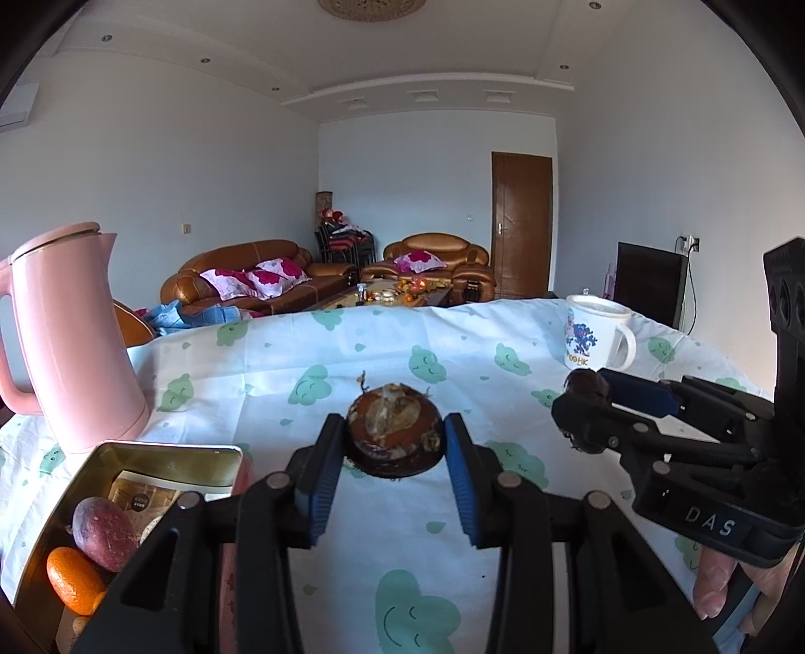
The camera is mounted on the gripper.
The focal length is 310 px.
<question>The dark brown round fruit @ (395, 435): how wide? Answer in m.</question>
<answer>My estimate is 0.036 metres.</answer>
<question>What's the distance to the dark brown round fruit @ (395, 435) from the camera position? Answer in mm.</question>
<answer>It's roughly 105 millimetres from the lens.</answer>
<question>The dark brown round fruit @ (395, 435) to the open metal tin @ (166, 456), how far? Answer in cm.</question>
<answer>roughly 19.2 centimetres</answer>
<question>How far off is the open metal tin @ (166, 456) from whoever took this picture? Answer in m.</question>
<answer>It's roughly 0.174 metres from the lens.</answer>
